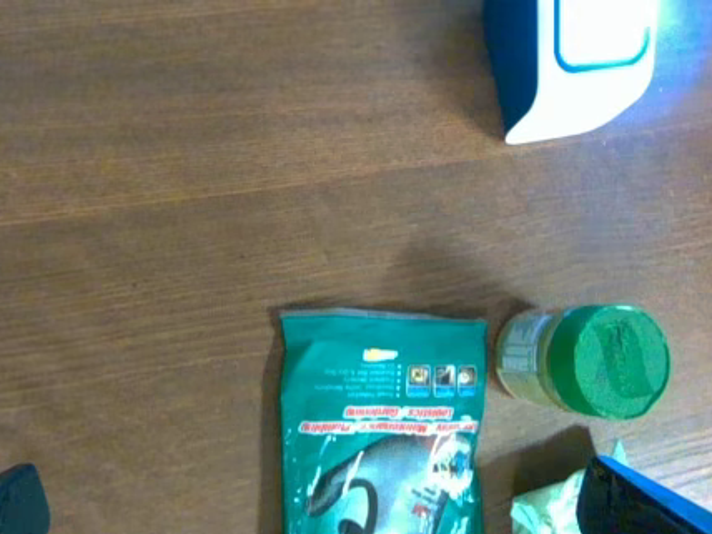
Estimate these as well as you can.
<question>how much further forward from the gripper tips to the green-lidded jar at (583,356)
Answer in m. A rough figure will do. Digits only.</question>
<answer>0.19</answer>
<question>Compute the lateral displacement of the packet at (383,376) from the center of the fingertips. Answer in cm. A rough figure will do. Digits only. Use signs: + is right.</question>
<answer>4</answer>
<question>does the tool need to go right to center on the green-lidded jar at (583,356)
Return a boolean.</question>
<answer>true</answer>
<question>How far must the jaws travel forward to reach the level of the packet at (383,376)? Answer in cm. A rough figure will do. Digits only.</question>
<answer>21</answer>
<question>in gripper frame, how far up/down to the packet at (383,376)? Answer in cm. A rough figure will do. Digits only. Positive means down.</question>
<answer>12</answer>
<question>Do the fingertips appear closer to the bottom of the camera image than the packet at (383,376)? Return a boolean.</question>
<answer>true</answer>
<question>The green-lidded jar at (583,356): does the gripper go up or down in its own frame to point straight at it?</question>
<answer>down</answer>
